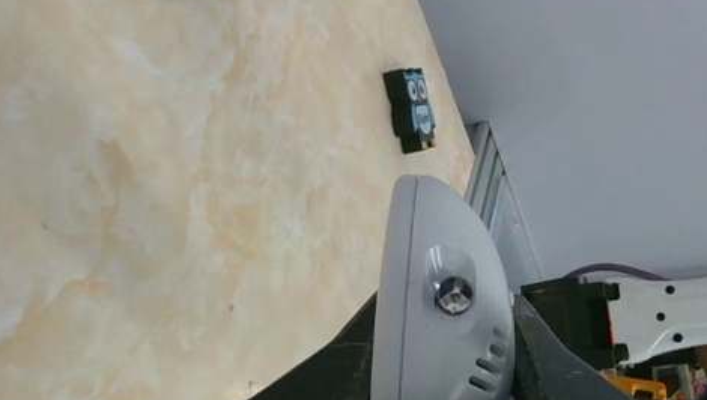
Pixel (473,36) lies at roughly 70.3 centimeters from the camera.
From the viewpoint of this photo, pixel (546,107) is 73.0 centimeters away.
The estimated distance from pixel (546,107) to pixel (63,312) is 59.7 centimeters.
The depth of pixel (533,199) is 81.4 centimeters.
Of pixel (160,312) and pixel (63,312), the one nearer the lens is pixel (63,312).
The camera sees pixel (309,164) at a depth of 42.0 centimeters.
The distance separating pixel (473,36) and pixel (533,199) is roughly 23.1 centimeters.
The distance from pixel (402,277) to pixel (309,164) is 33.3 centimeters.
